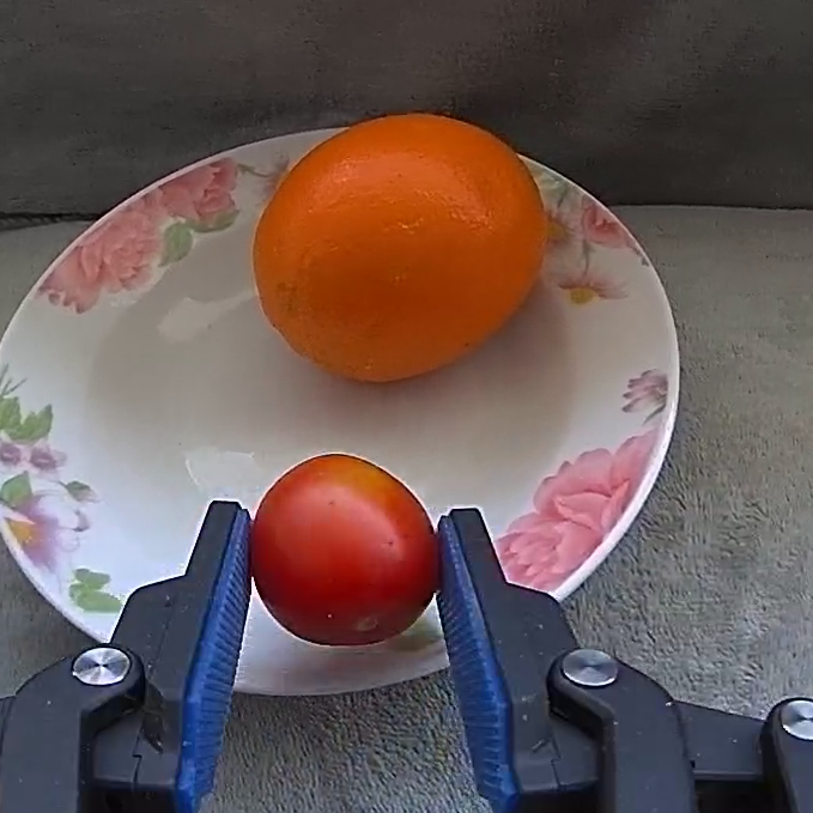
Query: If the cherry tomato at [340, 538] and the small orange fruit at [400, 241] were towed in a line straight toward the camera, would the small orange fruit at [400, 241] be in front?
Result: no
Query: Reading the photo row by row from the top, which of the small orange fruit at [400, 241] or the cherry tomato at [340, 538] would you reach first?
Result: the small orange fruit
